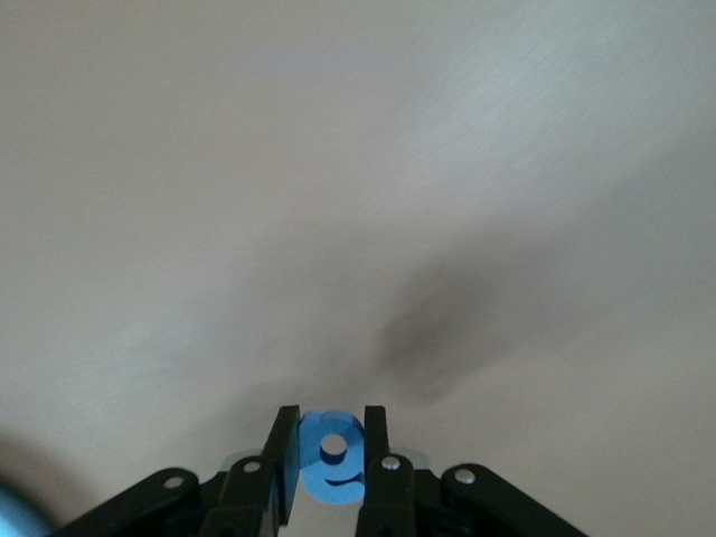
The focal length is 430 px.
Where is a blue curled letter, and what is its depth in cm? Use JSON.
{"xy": [331, 478], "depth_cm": 14.8}
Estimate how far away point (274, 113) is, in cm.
18.5
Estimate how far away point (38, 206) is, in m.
0.206
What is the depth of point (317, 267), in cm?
19.3
